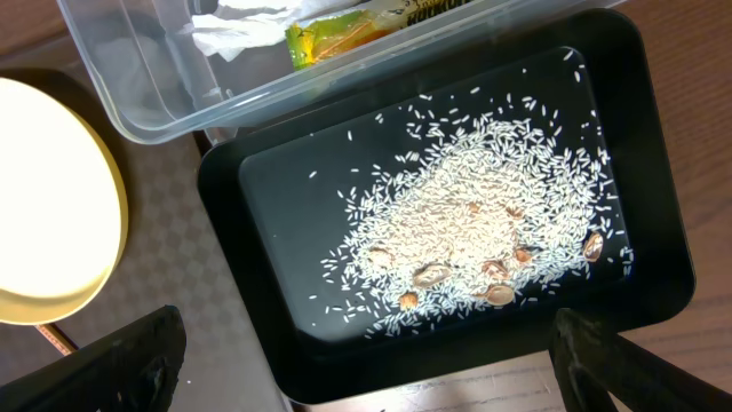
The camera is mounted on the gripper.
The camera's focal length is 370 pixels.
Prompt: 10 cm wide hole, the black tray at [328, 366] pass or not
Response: No

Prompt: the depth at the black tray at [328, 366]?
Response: I'd say 28.6 cm.

